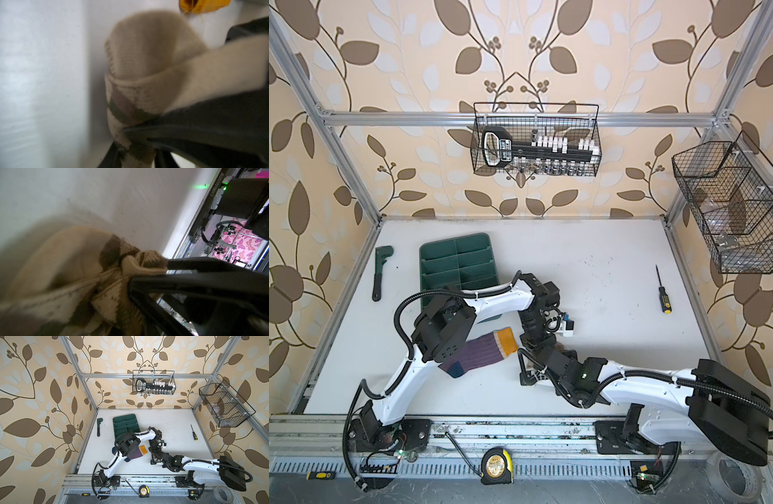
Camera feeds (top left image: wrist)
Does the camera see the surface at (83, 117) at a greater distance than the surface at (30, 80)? Yes
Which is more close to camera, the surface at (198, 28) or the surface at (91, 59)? surface at (91, 59)
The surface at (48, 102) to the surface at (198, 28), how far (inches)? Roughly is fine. 6
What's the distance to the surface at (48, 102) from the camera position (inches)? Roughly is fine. 2
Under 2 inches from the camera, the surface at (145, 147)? No
